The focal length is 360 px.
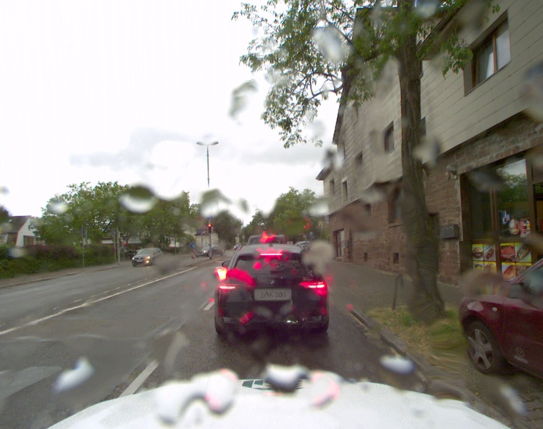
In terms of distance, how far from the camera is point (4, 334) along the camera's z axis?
621 centimetres

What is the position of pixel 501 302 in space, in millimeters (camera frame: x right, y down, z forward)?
(2193, 840, 3456)

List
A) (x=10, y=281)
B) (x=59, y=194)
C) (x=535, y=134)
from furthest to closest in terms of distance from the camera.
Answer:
1. (x=59, y=194)
2. (x=10, y=281)
3. (x=535, y=134)

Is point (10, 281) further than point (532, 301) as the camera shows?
Yes

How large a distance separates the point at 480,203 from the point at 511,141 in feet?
6.54

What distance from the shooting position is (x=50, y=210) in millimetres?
52718

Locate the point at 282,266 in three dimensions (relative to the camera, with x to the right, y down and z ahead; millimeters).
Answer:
(159, 781, 5399)

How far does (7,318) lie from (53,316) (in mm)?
970

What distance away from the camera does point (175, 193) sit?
190 feet

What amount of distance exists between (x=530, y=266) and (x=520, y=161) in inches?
240

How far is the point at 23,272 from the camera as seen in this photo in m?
21.4

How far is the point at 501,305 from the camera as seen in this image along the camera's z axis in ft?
11.4

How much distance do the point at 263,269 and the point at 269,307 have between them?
56cm

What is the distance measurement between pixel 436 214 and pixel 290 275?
315 inches

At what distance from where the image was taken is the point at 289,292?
532 cm

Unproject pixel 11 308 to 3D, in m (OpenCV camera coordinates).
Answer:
(-6.54, 2.34, 8.90)

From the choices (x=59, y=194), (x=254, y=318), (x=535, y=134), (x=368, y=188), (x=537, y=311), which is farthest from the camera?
(x=59, y=194)

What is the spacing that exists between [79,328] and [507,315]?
6612 millimetres

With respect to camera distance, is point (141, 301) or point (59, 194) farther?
point (59, 194)

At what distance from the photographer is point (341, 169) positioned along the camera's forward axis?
21864mm

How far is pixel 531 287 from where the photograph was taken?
3.24 metres

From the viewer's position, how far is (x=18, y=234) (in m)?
62.2
